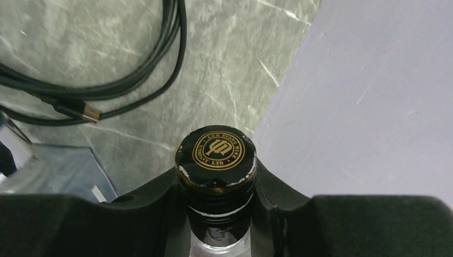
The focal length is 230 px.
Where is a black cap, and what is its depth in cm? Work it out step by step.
Location: (216, 151)
Opposite edges: (174, 159), (256, 159)
Apparent size = 256 − 174 = 82 px
True size ≈ 3.0 cm
Distance = focal length × true size / apparent size = 230 × 3.0 / 82 = 8.4 cm
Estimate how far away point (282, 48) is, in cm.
30.7
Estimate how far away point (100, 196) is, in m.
0.153
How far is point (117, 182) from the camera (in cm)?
25.3
